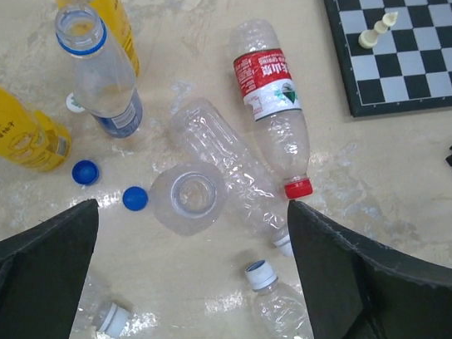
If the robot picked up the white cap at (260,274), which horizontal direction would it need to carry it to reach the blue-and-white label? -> Left
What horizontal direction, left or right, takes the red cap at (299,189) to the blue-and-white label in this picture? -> Left
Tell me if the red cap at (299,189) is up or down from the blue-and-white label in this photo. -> Down
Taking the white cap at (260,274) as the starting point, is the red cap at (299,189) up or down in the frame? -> Up
